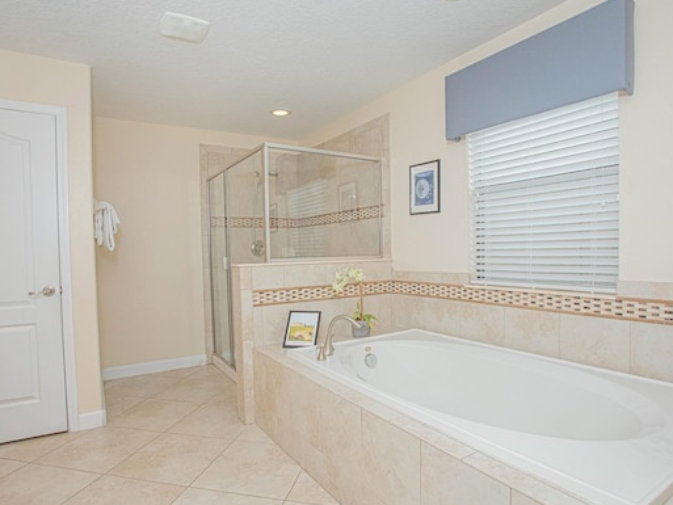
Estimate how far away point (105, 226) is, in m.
3.00
